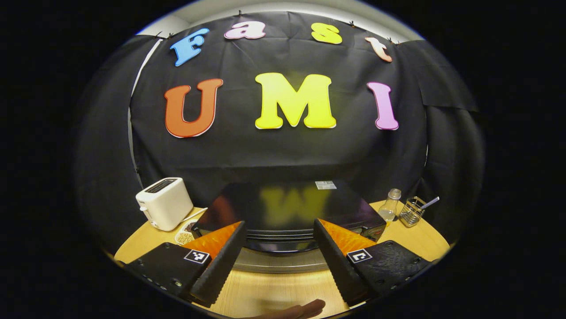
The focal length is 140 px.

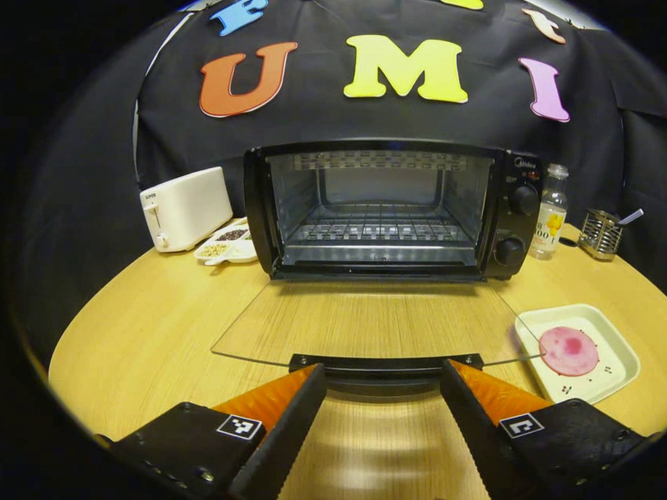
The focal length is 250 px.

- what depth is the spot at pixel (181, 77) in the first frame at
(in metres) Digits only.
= 0.408
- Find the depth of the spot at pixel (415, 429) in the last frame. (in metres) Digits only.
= 0.127
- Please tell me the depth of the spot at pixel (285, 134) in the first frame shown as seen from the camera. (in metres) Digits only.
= 0.493
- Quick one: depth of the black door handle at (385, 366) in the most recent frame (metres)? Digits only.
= 0.141
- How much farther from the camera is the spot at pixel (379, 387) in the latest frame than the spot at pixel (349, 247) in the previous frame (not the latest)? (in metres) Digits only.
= 0.059
